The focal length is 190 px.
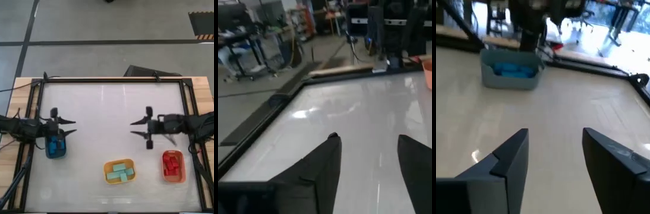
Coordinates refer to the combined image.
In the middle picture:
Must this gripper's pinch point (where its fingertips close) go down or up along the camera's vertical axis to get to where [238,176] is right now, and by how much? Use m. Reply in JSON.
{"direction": "down", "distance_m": 0.119}

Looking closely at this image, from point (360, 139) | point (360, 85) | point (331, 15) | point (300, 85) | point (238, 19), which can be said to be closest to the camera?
point (360, 139)

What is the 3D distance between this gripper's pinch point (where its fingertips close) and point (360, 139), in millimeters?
298

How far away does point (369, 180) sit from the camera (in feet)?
0.977

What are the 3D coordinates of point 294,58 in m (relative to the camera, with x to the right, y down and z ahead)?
(-0.629, -1.023, 4.208)

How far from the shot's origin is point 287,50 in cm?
412.8

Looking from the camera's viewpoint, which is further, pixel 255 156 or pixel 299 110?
pixel 299 110

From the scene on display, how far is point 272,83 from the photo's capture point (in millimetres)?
3597

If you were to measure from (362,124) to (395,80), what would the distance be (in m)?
0.248

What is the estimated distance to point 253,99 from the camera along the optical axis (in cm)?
314.8

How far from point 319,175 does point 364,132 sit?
36.5cm

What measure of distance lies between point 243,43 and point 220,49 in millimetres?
430

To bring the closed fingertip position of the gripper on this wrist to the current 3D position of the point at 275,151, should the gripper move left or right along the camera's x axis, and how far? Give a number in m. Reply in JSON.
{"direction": "left", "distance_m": 0.133}

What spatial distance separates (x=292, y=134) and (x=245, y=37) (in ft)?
13.286

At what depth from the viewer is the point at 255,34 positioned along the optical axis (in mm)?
4068

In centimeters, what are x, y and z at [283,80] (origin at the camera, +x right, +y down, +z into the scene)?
(-71.9, -47.0, 357.2)

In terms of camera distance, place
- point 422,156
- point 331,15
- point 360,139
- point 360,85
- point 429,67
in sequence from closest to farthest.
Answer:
point 422,156
point 360,139
point 429,67
point 360,85
point 331,15

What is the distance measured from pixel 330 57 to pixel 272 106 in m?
3.439

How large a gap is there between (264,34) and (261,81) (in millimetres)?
1082

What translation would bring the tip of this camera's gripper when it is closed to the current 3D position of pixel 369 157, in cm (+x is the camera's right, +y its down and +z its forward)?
(5.6, 7.3, 23.6)

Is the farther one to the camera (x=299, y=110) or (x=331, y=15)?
(x=331, y=15)

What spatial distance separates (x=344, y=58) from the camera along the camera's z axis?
3660 millimetres

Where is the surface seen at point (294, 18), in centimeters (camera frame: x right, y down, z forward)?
(-70.2, -207.4, 467.3)

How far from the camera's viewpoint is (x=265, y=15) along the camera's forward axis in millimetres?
4276

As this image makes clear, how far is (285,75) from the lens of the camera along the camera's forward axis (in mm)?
3838

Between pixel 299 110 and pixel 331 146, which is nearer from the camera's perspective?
pixel 331 146

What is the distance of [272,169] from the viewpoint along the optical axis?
39.6cm
